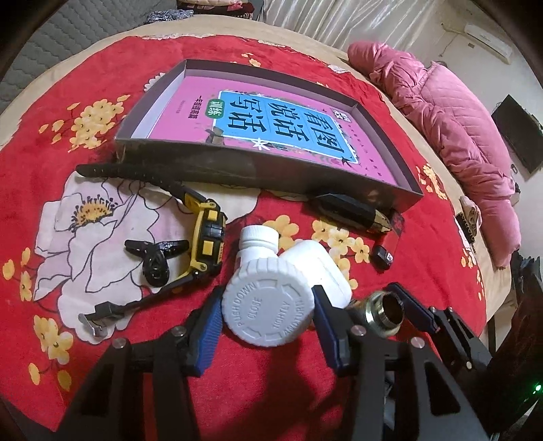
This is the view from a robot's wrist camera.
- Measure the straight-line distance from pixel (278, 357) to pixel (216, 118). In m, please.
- 0.219 meters
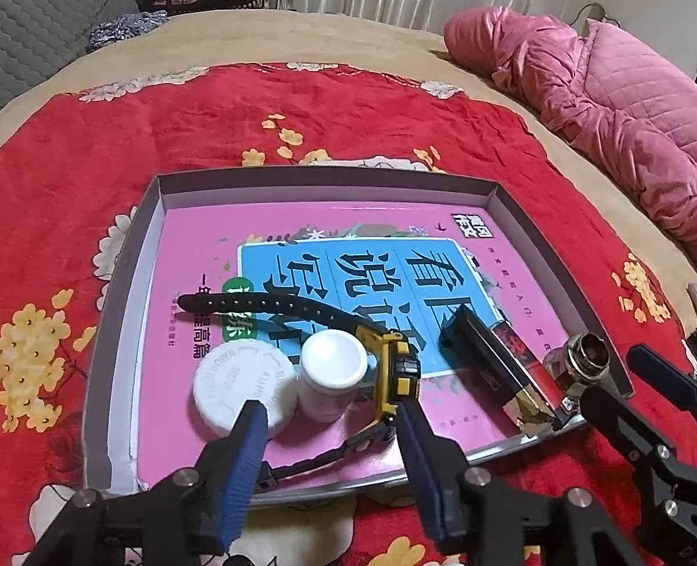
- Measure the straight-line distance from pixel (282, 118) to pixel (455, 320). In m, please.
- 0.275 meters
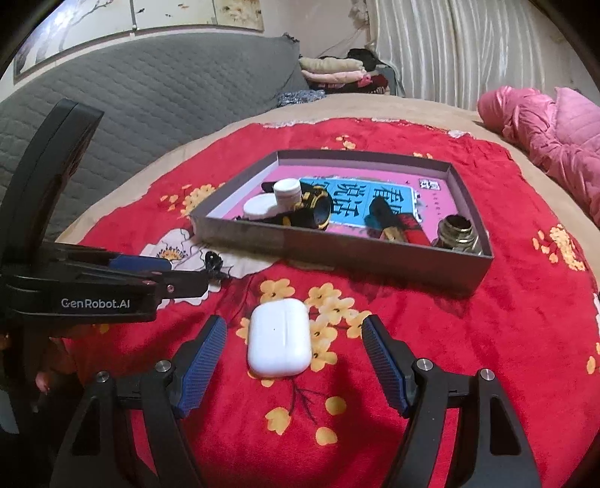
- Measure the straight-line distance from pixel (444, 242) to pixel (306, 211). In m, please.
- 0.125 meters
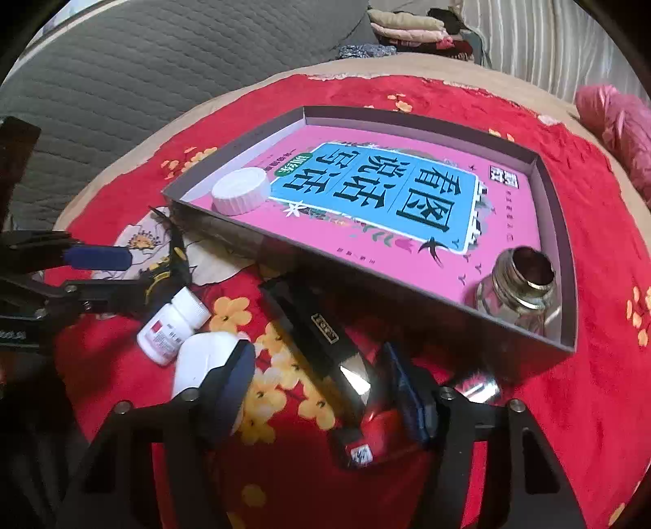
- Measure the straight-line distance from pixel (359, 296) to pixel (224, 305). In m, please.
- 0.083 meters
